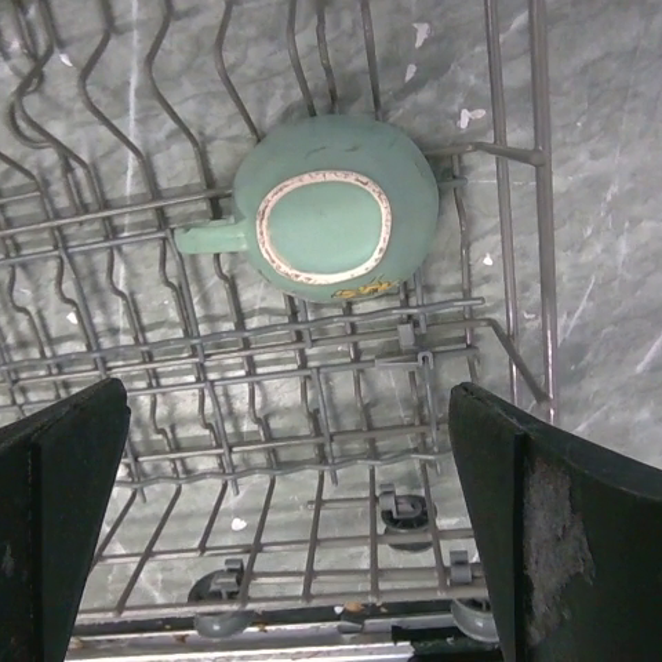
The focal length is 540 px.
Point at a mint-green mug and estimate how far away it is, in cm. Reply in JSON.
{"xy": [331, 228], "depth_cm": 19.8}
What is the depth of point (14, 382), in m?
0.32
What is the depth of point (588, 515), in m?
0.08
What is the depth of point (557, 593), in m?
0.09
